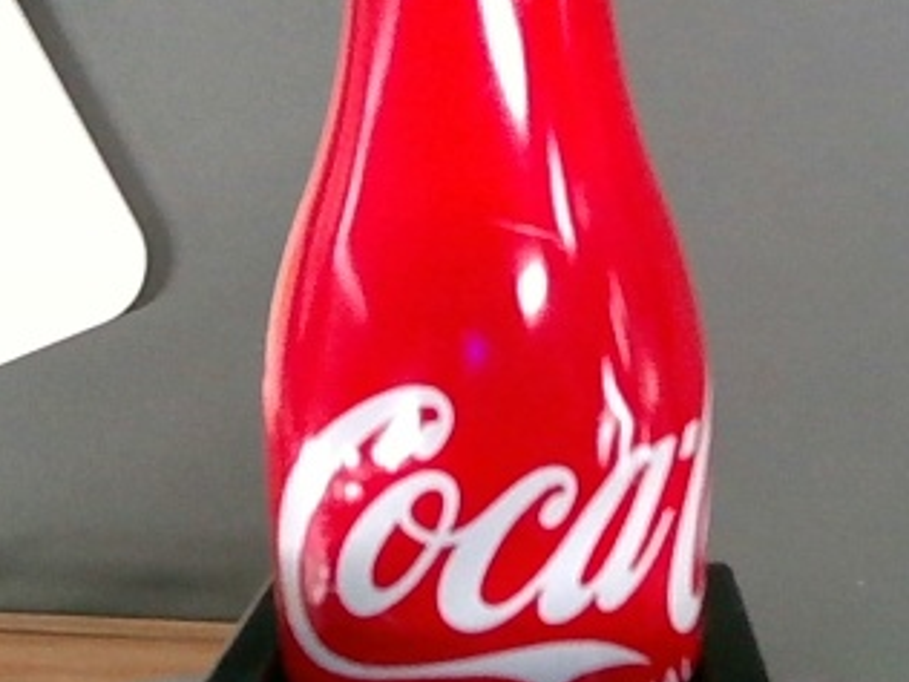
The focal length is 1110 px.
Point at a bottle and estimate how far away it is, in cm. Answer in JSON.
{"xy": [493, 401], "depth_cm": 10.5}
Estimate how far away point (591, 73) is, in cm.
11.2
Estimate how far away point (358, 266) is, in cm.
10.8
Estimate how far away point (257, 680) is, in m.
0.118
